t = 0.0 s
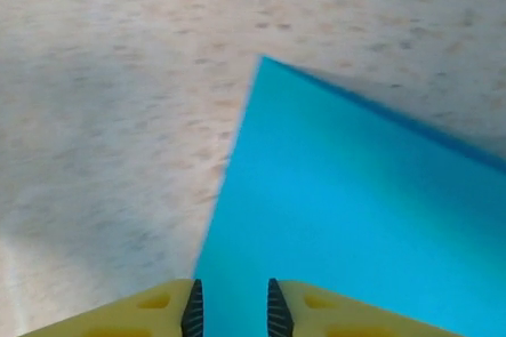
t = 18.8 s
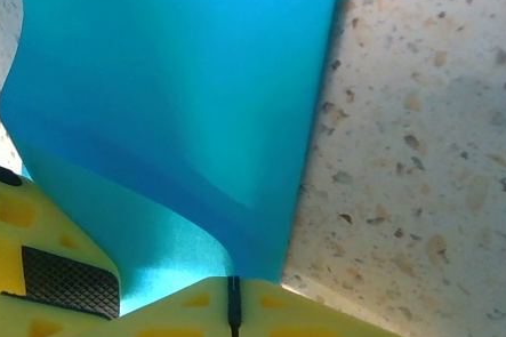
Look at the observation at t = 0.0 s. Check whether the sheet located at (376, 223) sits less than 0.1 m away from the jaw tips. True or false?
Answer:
true
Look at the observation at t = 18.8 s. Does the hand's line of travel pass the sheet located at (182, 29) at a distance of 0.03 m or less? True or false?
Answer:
false
